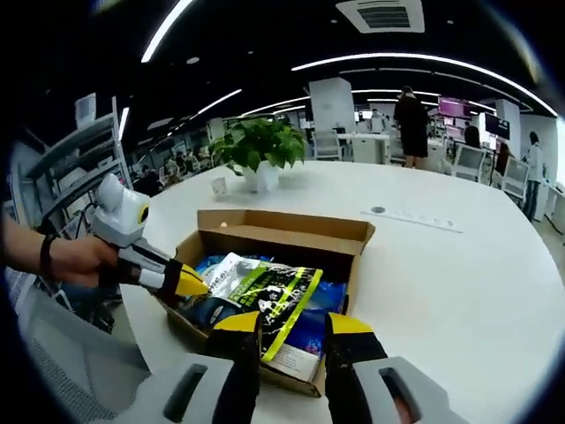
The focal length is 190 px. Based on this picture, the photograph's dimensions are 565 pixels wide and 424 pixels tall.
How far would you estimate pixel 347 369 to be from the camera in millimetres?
53

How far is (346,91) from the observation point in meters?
4.359

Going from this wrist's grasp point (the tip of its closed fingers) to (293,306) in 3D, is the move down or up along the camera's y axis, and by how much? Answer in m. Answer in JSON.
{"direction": "down", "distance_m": 0.027}

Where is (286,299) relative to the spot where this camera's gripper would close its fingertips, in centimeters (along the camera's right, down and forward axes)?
(-1.6, 2.3, 6.2)

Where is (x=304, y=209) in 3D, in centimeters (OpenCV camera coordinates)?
(3.7, -5.0, 54.3)

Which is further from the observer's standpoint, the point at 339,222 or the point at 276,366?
the point at 339,222

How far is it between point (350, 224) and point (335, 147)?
3097mm

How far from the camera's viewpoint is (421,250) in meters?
0.312

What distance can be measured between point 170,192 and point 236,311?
4.495 ft

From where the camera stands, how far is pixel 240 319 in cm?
8.7

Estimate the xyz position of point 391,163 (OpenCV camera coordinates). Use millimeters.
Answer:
(1670, -1053, 2672)

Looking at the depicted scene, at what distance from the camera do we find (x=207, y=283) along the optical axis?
0.801ft

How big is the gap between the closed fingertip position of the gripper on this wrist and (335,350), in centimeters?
6.2

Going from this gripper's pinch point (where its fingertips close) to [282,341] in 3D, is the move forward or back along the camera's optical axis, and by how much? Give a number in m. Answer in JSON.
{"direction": "forward", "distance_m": 0.022}

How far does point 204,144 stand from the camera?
5.353 metres

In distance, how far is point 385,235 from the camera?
1.239ft

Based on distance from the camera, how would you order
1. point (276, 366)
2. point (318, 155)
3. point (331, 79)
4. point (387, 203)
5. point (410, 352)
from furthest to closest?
point (331, 79) → point (318, 155) → point (387, 203) → point (410, 352) → point (276, 366)

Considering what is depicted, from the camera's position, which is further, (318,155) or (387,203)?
(318,155)

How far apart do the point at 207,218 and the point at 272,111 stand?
621.1 centimetres

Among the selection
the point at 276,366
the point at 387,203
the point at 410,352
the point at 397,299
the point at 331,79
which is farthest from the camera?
the point at 331,79

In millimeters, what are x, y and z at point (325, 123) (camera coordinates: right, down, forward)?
(1001, -3058, 4841)

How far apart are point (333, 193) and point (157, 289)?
572 mm

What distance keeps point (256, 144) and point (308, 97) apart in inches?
222.51

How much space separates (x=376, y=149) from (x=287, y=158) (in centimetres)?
266.3

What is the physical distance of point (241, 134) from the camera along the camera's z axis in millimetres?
545

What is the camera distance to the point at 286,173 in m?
0.957
